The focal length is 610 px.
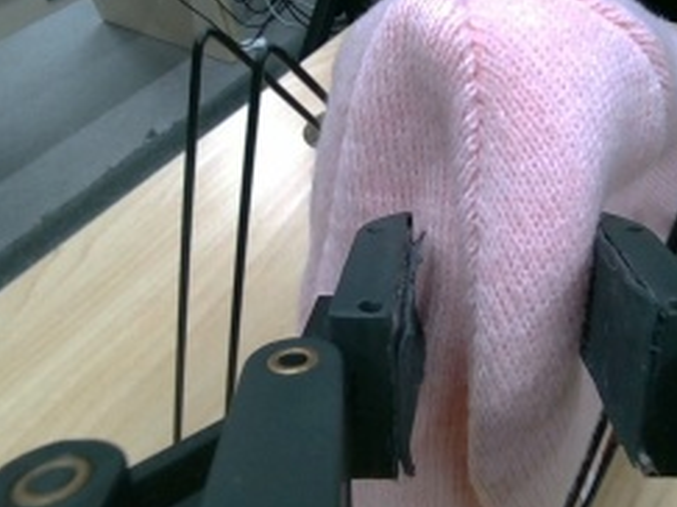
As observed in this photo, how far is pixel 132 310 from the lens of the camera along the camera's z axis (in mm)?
365

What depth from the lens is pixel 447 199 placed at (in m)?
0.108

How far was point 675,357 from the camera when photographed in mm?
68

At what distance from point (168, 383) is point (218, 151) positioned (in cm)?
18.4

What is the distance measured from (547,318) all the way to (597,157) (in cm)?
3.3

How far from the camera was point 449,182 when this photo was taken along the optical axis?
110mm

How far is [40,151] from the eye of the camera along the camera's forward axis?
151.5cm

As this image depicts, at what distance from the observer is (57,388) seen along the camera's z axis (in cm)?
33.9

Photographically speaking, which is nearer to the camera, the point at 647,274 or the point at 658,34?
the point at 647,274

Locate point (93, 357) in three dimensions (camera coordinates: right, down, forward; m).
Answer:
(-0.128, 0.055, 0.347)

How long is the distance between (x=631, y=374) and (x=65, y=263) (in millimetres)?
383

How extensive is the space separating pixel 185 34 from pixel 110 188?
554 mm

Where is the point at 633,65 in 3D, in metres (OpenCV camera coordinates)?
(0.057, -0.036, 0.108)

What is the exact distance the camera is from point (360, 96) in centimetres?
12.3

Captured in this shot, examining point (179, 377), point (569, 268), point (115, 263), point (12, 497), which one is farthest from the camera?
point (115, 263)

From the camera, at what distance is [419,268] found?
10.1 centimetres

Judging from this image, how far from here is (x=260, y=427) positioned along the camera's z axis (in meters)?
0.063

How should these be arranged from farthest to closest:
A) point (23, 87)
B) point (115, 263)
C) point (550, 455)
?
point (23, 87), point (115, 263), point (550, 455)

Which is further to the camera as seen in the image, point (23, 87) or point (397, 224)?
point (23, 87)

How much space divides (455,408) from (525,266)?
1.09 inches

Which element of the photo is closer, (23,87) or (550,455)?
(550,455)

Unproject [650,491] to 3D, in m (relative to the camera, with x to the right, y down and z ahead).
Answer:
(0.132, 0.102, 0.243)

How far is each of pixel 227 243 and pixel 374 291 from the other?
0.314 m
